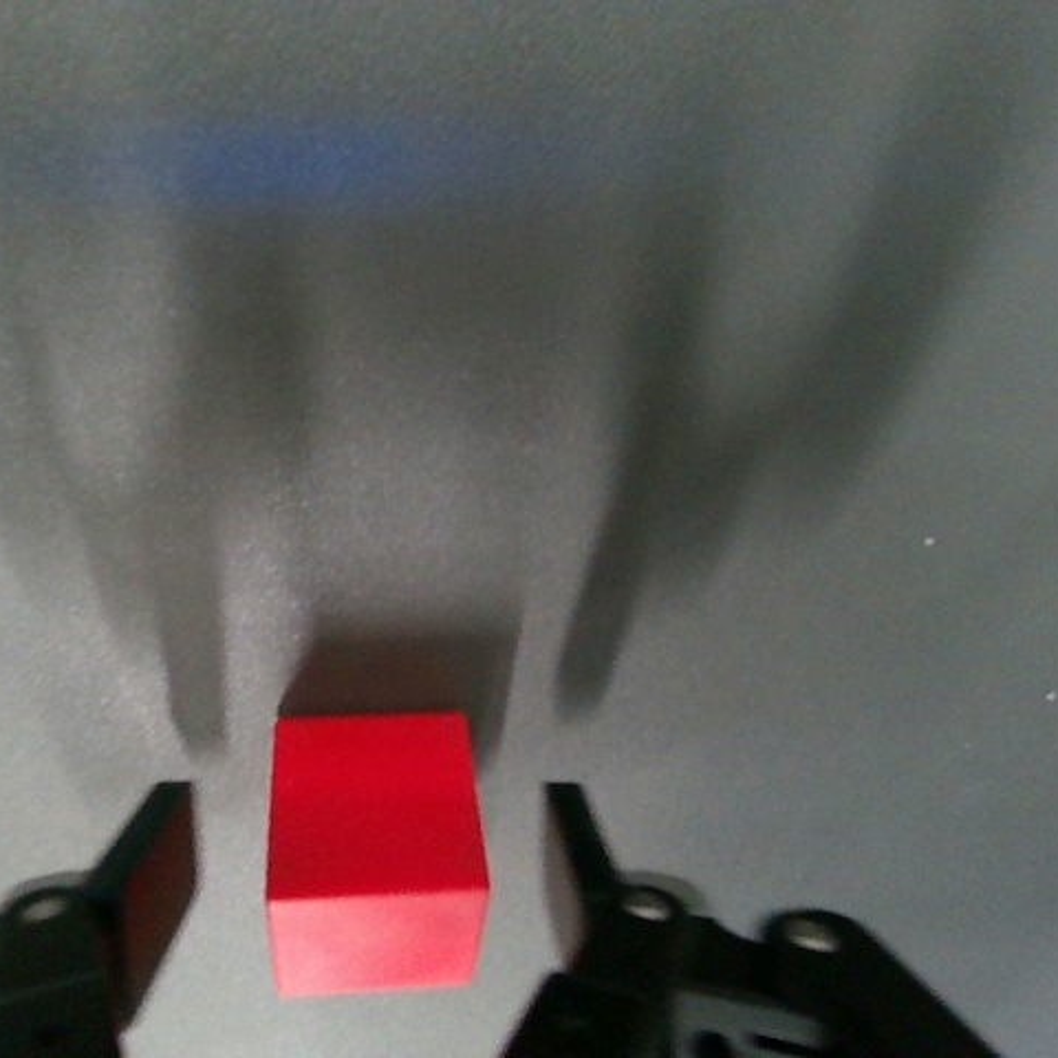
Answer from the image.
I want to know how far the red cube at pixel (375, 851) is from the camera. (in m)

0.132

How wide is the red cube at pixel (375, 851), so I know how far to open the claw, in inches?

1.3

